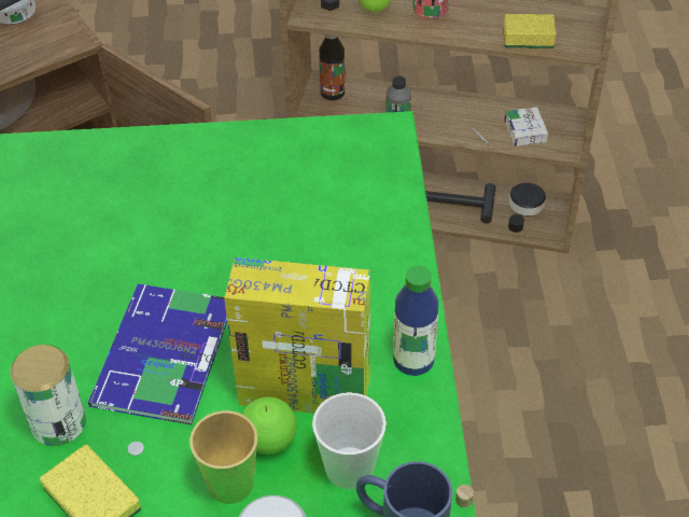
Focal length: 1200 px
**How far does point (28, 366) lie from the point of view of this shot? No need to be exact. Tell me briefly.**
The distance between the lens and point (28, 366) is 4 feet.

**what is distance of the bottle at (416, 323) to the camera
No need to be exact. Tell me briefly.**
The depth at the bottle at (416, 323) is 5 feet.

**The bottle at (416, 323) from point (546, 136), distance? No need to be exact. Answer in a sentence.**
A string stretched from the bottle at (416, 323) to point (546, 136) would measure 4 feet.

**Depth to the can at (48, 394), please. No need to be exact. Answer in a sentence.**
From where the picture was taken, the can at (48, 394) is about 4 feet away.

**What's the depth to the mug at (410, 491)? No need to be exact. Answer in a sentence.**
The estimated depth of the mug at (410, 491) from the camera is 4 feet.

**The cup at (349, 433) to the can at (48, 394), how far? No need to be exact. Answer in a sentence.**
From the cup at (349, 433) to the can at (48, 394) it is 1 foot.

